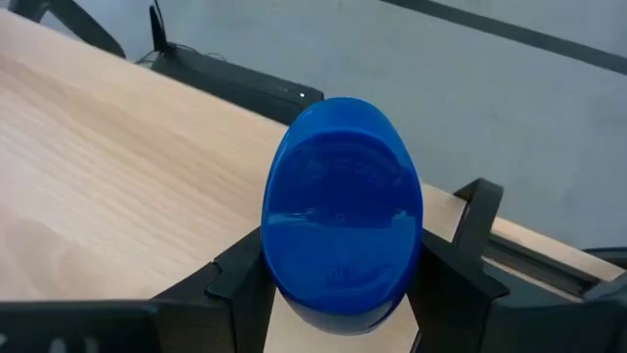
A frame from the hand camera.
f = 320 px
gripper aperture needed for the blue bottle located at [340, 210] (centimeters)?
4.0
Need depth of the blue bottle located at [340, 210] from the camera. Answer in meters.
0.076
